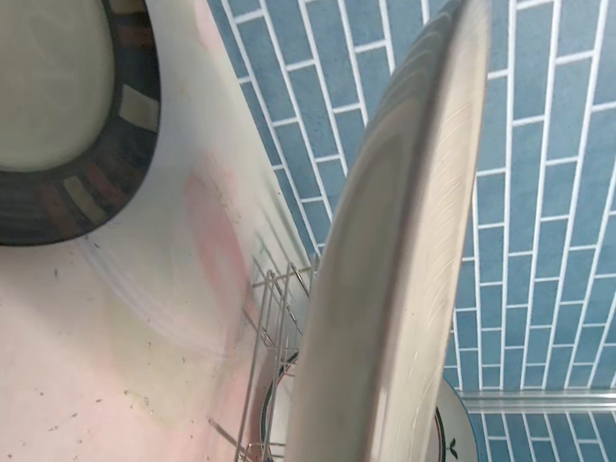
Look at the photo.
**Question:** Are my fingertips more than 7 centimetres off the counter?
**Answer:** Yes

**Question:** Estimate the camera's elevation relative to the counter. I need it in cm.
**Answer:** It's 19.5 centimetres up.

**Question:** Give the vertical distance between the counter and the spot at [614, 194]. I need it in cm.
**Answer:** Its height is 42.2 centimetres.

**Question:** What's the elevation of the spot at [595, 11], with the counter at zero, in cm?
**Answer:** Its height is 36.8 centimetres.

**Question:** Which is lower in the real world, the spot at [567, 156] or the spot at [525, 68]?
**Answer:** The spot at [525, 68] is lower.

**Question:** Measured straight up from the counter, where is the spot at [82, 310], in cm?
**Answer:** It's 0.0 centimetres up.

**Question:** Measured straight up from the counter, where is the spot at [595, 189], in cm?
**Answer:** Its height is 39.9 centimetres.

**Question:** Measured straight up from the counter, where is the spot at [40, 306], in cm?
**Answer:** It's 0.0 centimetres up.

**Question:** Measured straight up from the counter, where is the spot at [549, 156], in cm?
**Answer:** It's 34.0 centimetres up.

